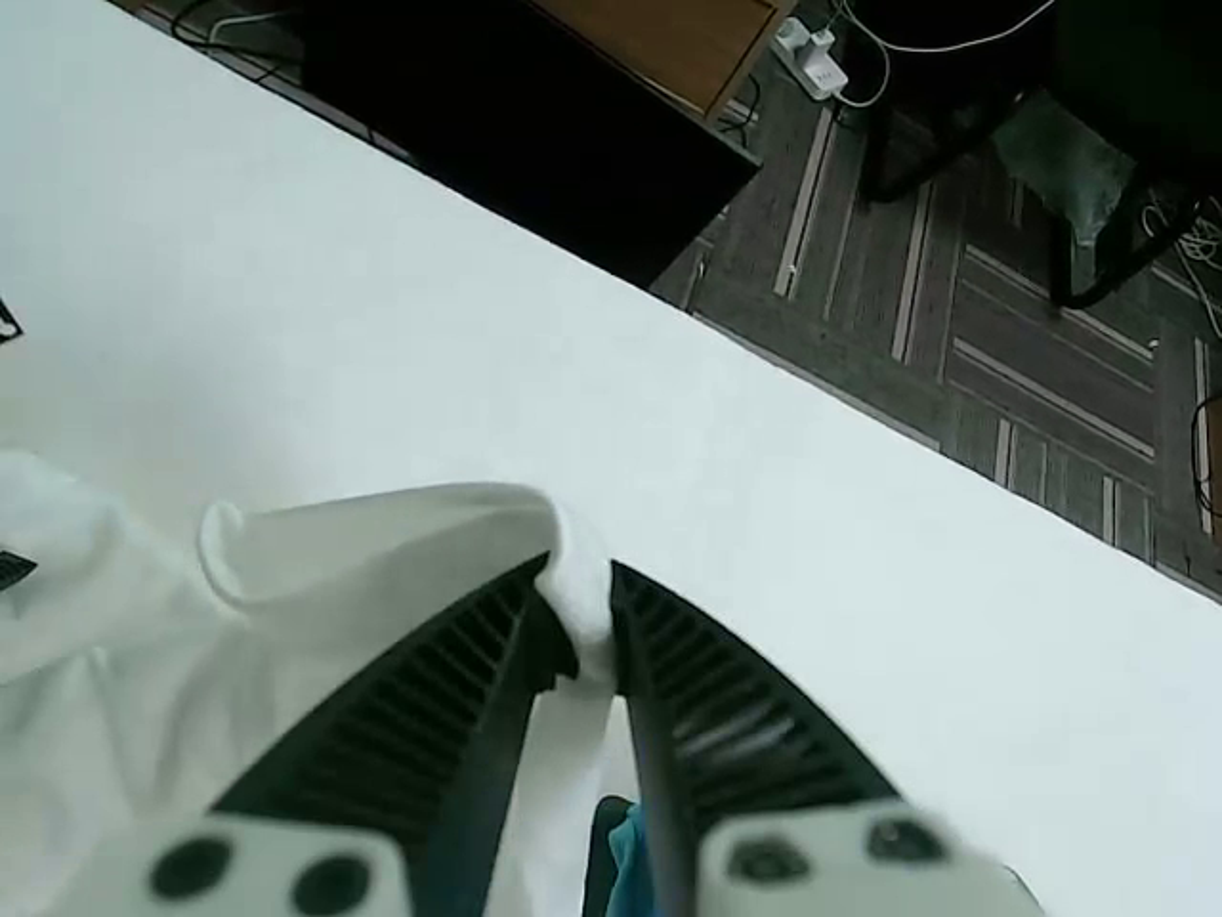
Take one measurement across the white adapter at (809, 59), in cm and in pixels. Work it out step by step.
Physical size ~ 10.9 cm
Edge pixels: (790, 74), (833, 42)
Size in the image = sqrt((833 - 790)**2 + (74 - 42)**2) = 54 px
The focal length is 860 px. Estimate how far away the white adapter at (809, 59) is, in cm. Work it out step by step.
Distance from the camera = focal length * physical size / size in the image = 860 * 10.9 / 54 = 173.6 cm
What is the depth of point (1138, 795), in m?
0.389
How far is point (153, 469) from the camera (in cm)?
28.6
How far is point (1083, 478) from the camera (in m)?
1.552
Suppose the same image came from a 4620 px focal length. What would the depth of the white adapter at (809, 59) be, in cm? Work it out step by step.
Distance from the camera = focal length * physical size / size in the image = 4620 * 10.9 / 54 = 932.6 cm
